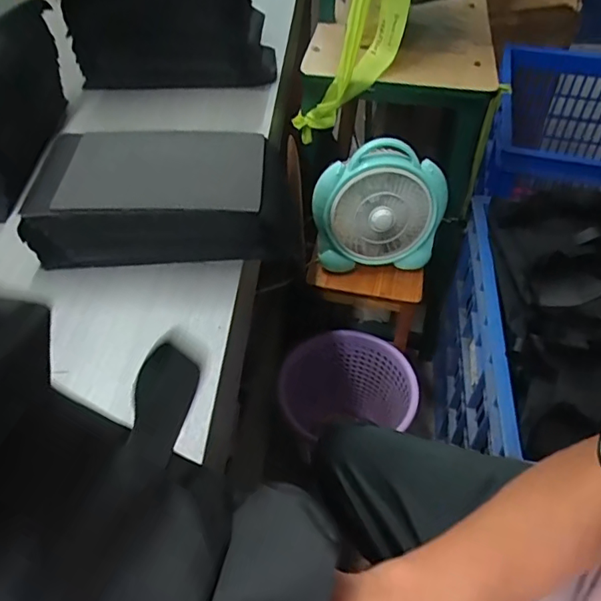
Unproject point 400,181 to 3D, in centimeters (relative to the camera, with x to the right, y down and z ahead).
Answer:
(17.3, -20.6, 91.8)

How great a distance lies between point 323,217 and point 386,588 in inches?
28.98

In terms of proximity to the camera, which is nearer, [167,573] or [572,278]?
[167,573]

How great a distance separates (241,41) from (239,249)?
41.9 cm

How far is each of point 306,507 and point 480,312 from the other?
0.765 meters

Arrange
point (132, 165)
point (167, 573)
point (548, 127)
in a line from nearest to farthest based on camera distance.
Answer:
1. point (167, 573)
2. point (132, 165)
3. point (548, 127)

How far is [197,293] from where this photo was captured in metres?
0.587

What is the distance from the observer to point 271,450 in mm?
1091

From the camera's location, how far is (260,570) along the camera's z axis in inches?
10.49

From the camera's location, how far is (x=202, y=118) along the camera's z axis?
2.961 ft

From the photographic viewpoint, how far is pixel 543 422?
73.2cm

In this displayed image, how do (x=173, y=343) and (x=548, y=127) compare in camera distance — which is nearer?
(x=173, y=343)

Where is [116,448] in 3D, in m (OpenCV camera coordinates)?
(-0.094, 0.076, 0.269)

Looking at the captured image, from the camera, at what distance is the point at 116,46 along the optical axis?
82.0 cm

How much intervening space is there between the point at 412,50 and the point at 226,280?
2.082ft

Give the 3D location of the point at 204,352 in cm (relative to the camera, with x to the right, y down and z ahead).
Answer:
(-9.5, 5.1, 52.3)

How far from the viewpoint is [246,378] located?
1135 millimetres

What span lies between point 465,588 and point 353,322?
1.139 metres

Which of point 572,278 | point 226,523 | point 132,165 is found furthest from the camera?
point 572,278

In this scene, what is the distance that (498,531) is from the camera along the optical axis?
323 mm

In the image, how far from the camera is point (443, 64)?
36.25 inches

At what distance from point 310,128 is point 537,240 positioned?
45.2 cm

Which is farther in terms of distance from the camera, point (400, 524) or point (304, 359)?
point (304, 359)
